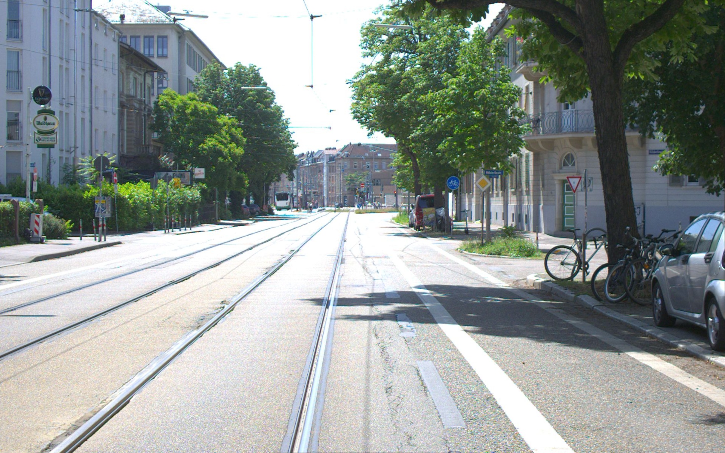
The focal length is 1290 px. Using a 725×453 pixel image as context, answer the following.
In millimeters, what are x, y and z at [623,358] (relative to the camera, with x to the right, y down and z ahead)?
(2563, 1322, 12610)

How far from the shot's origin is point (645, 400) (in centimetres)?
991

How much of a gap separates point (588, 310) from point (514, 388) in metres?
8.26

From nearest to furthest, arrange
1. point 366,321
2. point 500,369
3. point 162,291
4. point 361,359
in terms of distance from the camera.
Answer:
1. point 500,369
2. point 361,359
3. point 366,321
4. point 162,291

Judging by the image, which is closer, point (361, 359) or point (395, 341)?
point (361, 359)

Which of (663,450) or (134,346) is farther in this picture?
(134,346)

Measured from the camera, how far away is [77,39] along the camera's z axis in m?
77.7

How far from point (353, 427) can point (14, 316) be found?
8517 millimetres

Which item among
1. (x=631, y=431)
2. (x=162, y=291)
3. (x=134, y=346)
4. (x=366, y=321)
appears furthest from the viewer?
(x=162, y=291)

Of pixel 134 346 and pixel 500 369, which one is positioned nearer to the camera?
pixel 500 369

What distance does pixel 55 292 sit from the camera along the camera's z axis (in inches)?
789

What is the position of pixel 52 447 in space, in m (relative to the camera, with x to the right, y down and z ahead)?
(-1.85, 1.35, 7.78)

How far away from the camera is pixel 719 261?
546 inches

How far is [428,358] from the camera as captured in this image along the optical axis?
11.8 metres

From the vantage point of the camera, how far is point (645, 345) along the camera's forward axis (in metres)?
13.8

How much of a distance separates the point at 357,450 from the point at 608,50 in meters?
14.6

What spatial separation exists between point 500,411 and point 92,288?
1293cm

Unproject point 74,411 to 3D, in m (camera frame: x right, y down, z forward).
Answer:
(-1.98, 1.31, 8.97)

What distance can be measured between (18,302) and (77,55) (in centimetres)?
6163

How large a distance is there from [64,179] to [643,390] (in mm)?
58797

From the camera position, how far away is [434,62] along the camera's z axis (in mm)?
62121

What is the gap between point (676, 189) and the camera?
54.6 meters

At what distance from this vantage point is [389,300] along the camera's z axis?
1900cm
